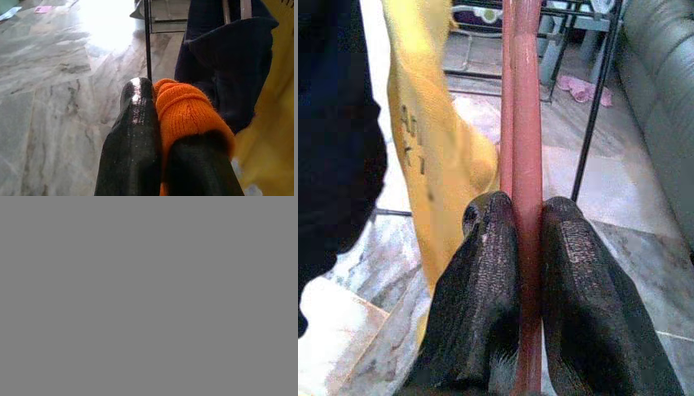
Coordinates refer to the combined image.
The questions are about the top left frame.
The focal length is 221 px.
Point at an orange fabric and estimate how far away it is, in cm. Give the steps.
Position in the image: (186, 110)
Opposite edges: (160, 125), (220, 118)
Span in the image = sqrt((220 - 160)^2 + (125 - 118)^2) = 60 px
Real span ≈ 1.7 cm
Distance from the camera = focal length * real span / span in the image = 221 * 1.7 / 60 = 6.3 cm
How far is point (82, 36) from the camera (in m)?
1.49
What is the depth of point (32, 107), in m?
1.05
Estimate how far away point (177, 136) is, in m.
0.06
